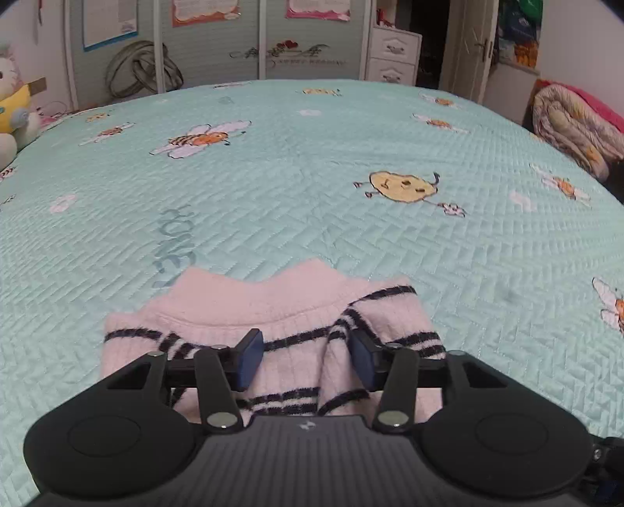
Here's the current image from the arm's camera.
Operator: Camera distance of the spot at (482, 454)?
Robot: 0.04 m
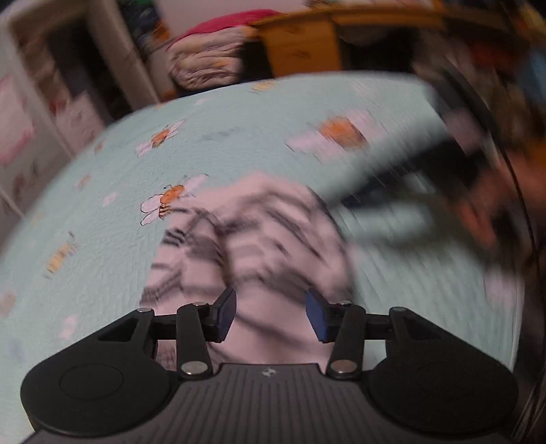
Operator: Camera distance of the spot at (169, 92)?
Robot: 2.10 m
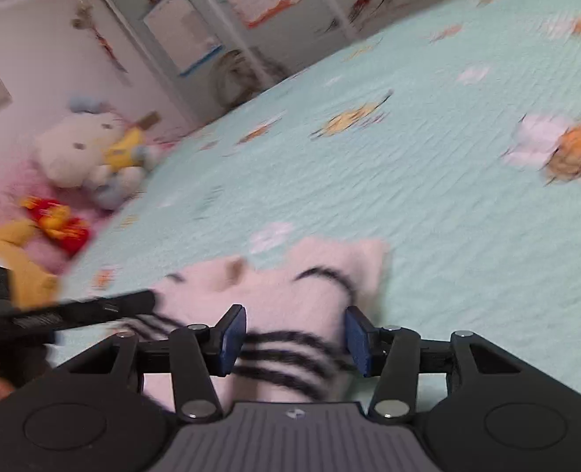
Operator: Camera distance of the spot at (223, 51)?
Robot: 2.05 m
